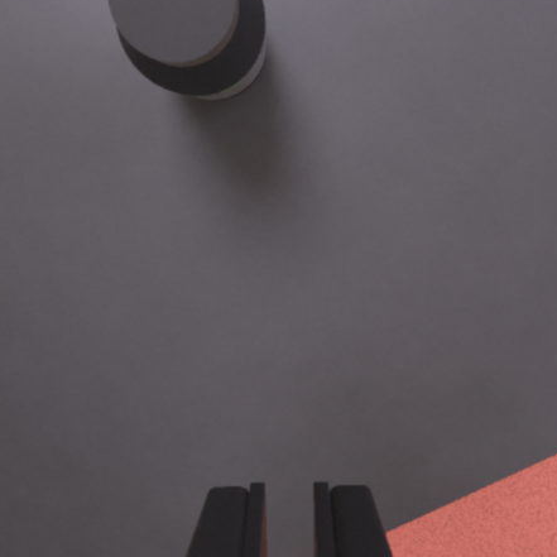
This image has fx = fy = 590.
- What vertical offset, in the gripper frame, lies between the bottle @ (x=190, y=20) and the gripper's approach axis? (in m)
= up 0.090
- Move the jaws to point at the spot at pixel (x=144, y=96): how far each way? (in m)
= left 0.061 and up 0.077
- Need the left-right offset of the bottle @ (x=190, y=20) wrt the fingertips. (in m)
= left 0.024
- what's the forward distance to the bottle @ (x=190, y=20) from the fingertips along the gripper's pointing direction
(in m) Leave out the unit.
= 0.062
